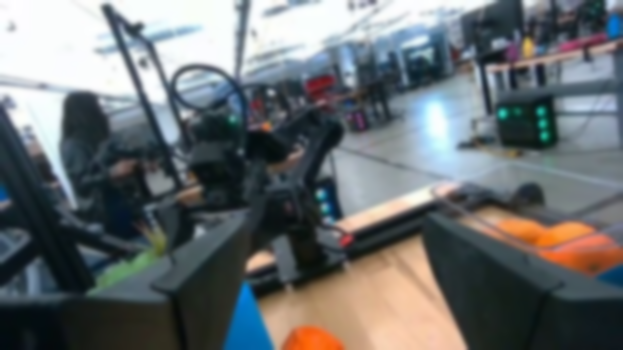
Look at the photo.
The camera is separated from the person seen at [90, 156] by 1.7 m.
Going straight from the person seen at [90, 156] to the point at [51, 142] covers 2.9 m.
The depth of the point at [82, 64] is 4.0 m.
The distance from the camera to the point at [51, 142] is 3.8 m.
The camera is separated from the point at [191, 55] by 4.5 m.
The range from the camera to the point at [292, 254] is 0.6 m.
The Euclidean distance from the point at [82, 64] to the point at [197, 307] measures 5.1 m.
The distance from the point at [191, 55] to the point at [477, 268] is 5.0 m.
